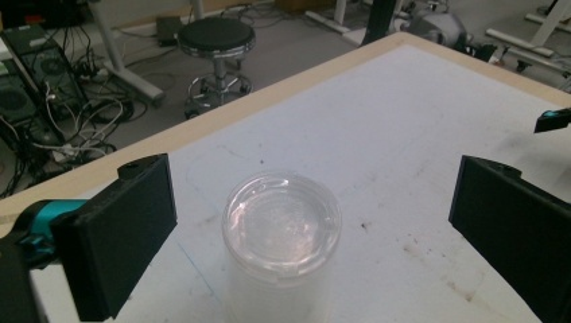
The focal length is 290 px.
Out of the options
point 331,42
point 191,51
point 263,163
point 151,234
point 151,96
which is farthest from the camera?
point 331,42

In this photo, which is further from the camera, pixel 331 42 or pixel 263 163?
pixel 331 42

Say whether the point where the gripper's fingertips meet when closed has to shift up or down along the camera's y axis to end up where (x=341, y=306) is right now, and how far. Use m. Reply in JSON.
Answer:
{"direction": "down", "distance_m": 0.127}

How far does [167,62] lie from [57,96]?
2.414 feet

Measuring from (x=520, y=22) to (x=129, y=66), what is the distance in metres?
3.44

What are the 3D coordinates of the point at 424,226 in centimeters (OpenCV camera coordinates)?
(16.1, 7.6, 33.7)

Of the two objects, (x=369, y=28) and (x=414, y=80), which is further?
(x=369, y=28)

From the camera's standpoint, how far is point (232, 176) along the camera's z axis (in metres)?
0.37

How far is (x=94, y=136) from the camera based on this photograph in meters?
1.31

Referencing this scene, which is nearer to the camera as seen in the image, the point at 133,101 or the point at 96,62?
the point at 133,101

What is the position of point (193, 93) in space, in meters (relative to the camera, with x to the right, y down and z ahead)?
(-0.517, -0.380, 1.630)

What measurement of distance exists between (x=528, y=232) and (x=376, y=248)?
0.850 feet

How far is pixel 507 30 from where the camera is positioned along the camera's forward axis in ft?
8.48

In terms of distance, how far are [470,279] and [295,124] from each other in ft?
0.97

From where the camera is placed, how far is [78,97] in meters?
1.35

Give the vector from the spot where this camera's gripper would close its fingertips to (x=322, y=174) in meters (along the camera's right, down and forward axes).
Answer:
(0.039, 0.009, 0.273)

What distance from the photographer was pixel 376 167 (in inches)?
15.83

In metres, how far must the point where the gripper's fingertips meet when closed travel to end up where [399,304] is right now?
0.23

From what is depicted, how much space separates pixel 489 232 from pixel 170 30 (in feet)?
7.83

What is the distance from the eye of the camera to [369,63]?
0.62 meters

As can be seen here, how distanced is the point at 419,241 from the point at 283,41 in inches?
83.35

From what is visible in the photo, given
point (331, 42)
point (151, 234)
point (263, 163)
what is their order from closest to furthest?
point (151, 234)
point (263, 163)
point (331, 42)

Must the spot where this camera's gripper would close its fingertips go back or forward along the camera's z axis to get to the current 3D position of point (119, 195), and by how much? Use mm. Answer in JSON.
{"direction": "back", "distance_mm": 47}

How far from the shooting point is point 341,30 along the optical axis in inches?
90.57

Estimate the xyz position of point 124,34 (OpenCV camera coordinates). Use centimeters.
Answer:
(-116.9, -92.4, 210.4)

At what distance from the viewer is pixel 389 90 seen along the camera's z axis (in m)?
0.55

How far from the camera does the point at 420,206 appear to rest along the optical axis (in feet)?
1.17
